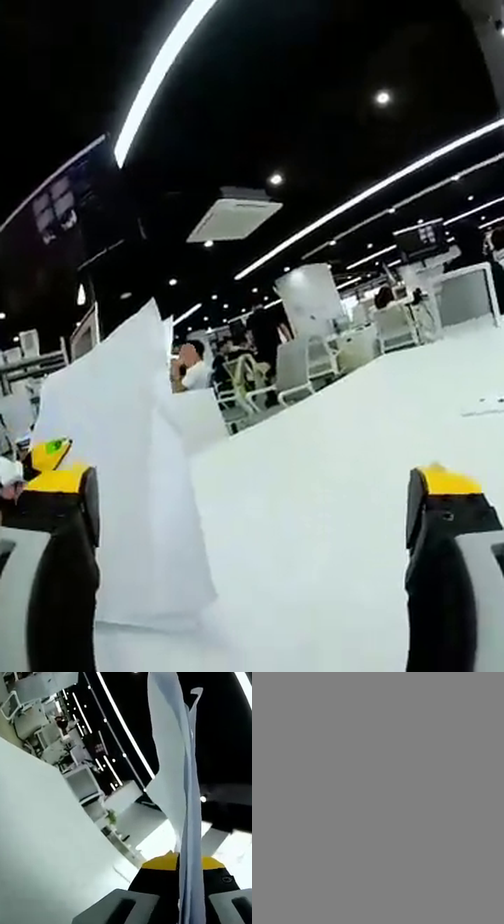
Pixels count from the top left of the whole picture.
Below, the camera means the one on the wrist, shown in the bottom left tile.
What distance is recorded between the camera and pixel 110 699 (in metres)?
3.808

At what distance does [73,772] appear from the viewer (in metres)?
1.986

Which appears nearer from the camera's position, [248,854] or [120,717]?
[248,854]

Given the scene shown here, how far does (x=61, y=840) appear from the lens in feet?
0.902

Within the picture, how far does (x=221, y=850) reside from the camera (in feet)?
9.086

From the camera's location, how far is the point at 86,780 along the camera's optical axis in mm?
2073

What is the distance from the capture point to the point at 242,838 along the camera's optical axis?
100.97 inches

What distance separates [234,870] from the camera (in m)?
2.179

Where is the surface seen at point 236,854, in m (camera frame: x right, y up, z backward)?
(2.065, -1.221, -2.397)

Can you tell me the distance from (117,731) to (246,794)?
455.1 centimetres

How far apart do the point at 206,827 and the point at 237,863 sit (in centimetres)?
149.1

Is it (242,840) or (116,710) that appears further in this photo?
(116,710)

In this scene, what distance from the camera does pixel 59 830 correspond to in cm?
30.9

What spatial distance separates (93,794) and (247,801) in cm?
281.3

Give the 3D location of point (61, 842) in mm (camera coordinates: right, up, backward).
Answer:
(-127, -83, -269)

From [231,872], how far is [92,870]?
296.3cm

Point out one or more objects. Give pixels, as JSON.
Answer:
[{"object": "white counter", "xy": [17, 846]}, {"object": "papers", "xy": [177, 772]}]

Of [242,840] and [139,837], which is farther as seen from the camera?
[139,837]
